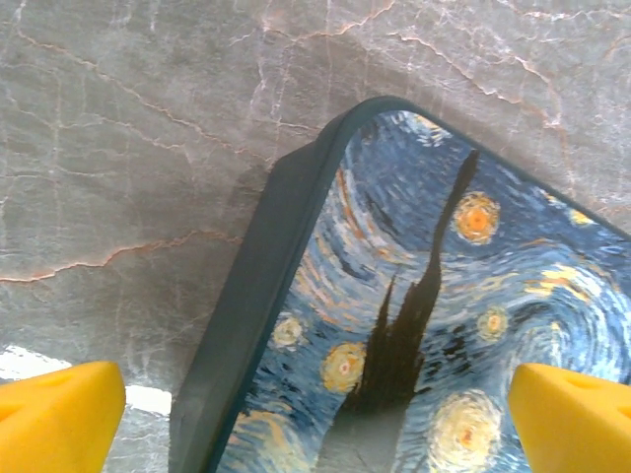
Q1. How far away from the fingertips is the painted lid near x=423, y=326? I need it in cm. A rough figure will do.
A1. 3 centimetres

